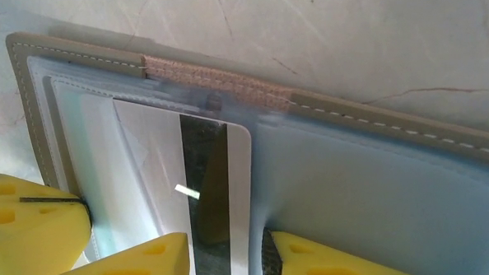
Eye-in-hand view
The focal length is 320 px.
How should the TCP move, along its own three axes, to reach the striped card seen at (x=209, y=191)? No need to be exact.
5 mm left / 12 mm up / 11 mm forward

